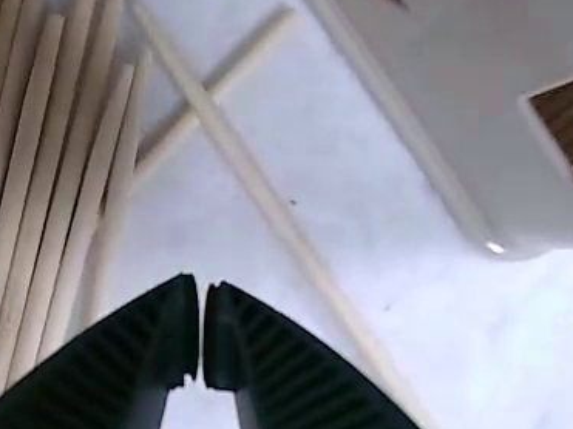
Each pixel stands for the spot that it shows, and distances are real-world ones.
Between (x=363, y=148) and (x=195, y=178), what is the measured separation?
0.159 feet

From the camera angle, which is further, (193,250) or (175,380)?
(193,250)

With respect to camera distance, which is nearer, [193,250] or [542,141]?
[542,141]

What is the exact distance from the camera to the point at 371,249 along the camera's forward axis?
0.651 feet

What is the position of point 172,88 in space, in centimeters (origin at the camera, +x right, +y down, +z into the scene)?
(-3.1, -3.4, 18.8)

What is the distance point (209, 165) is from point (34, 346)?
0.219ft

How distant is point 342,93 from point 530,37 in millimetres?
72

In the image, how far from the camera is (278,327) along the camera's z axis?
120mm

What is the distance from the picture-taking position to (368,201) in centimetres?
19.9

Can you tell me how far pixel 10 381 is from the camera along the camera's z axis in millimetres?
179

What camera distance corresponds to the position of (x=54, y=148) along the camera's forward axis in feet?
0.593

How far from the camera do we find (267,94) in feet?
0.636

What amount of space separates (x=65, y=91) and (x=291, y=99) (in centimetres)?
6.1

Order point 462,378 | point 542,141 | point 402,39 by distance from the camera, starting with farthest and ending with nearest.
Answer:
1. point 462,378
2. point 402,39
3. point 542,141

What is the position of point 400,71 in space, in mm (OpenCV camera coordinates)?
(30, -37, 184)

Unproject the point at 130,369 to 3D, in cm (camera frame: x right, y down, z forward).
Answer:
(-2.4, 2.4, 10.6)

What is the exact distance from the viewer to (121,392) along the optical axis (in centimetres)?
10.1

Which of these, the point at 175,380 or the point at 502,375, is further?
the point at 502,375

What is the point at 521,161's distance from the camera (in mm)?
161

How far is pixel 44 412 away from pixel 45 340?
3.57 inches

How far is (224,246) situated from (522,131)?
0.268 feet

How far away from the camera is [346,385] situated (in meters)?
0.105

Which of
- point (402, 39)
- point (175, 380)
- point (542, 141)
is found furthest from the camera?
point (402, 39)
